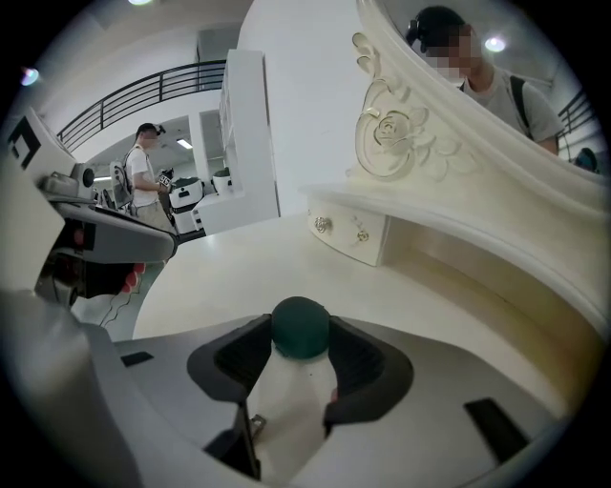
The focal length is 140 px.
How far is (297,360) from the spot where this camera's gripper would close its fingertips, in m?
0.04

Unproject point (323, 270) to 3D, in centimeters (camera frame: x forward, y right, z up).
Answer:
(18.6, 2.7, -3.1)

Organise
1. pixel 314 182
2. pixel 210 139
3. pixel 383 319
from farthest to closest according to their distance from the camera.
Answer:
pixel 210 139 → pixel 314 182 → pixel 383 319

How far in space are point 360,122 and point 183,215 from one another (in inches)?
93.02

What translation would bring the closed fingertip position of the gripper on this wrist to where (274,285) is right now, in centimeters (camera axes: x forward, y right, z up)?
(6.1, -2.7, 0.7)

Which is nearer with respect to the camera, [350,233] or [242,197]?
[350,233]

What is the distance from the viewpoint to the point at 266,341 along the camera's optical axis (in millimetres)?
88

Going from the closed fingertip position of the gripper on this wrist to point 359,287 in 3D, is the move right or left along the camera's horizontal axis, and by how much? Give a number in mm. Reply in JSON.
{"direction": "right", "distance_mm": 71}

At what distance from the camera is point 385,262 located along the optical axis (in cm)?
18.0

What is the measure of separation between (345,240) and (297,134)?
24.84 inches

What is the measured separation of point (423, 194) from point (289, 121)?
72.7 cm

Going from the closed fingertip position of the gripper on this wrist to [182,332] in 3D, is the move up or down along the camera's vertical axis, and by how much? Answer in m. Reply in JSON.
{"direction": "down", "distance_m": 0.033}

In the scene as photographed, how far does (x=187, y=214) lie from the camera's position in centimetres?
171.8

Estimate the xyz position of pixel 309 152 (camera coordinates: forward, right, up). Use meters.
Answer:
(0.529, 0.029, 0.388)

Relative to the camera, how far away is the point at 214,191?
2.23 meters

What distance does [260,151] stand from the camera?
34.51 inches

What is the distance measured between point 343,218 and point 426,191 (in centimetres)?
14.1

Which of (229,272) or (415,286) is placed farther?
(229,272)

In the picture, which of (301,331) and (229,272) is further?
(229,272)

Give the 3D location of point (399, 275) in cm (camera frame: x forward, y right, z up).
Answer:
(16.1, 12.3, -3.7)

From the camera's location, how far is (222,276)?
185mm

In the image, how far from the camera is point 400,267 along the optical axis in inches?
6.87

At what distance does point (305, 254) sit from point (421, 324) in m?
0.17

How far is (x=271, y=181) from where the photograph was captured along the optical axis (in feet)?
3.29

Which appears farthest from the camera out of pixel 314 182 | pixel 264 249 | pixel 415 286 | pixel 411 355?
pixel 314 182

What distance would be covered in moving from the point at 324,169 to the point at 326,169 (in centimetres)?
1.8

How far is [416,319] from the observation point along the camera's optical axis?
10.7 centimetres
